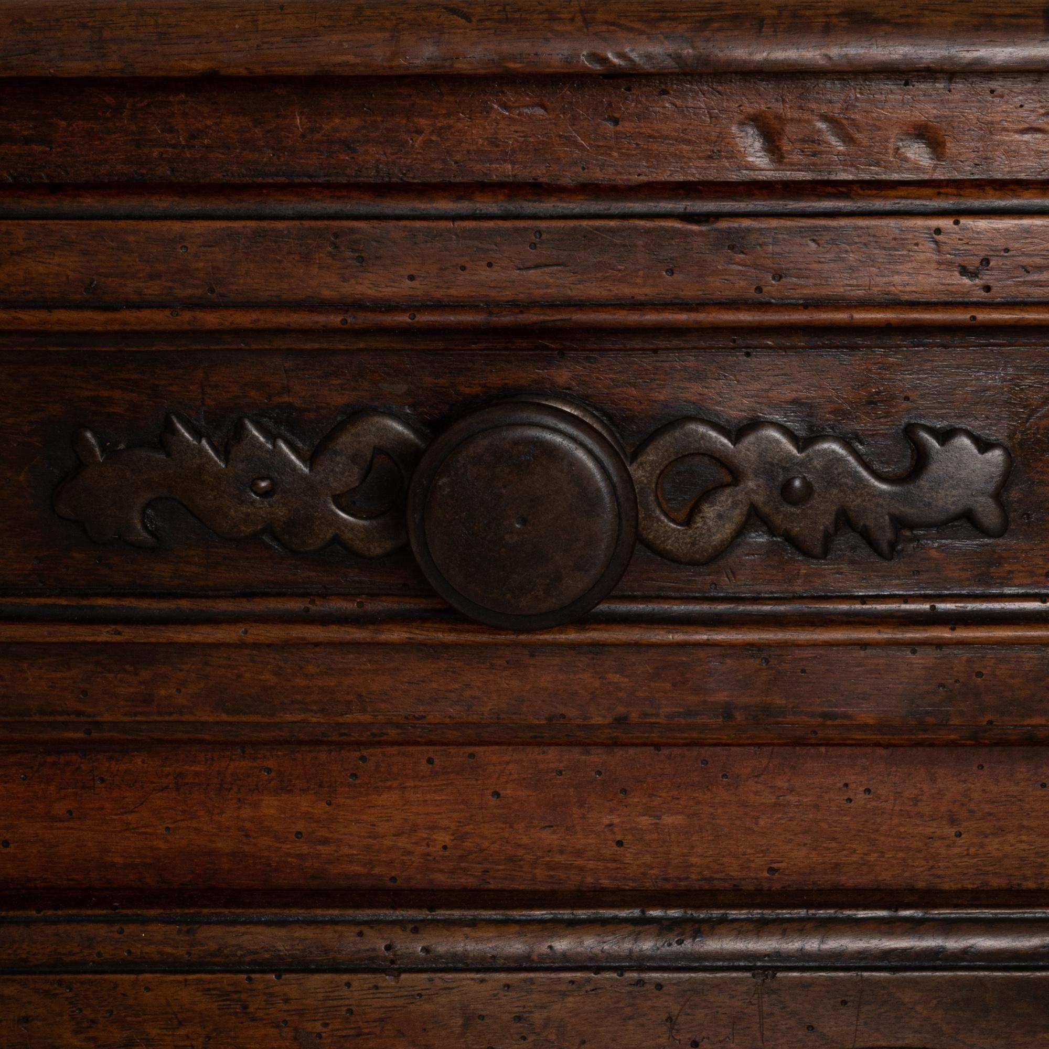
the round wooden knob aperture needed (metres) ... 0.039
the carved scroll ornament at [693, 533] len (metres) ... 0.162
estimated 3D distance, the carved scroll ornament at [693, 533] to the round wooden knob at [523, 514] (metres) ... 0.031
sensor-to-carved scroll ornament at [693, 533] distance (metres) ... 0.275
